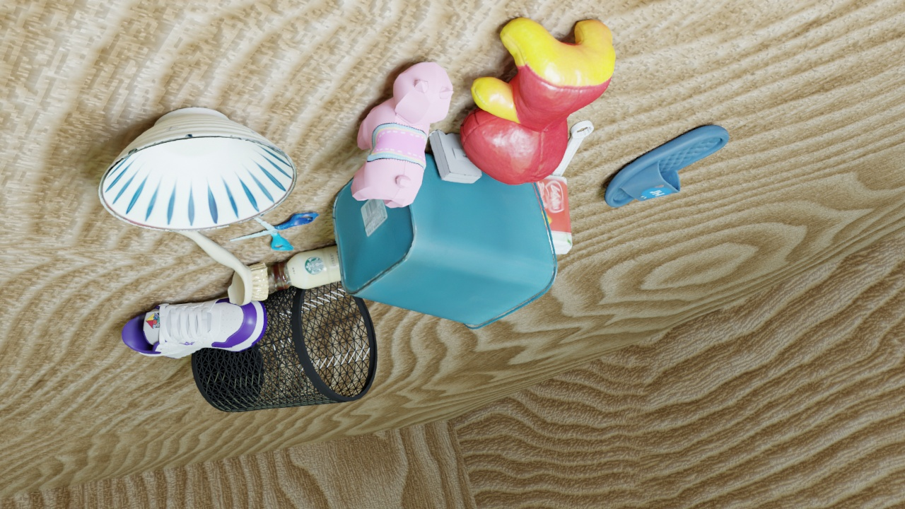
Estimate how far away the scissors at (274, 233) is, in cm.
88.1
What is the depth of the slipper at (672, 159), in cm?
101.0
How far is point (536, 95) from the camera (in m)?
0.653
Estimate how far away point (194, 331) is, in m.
0.951
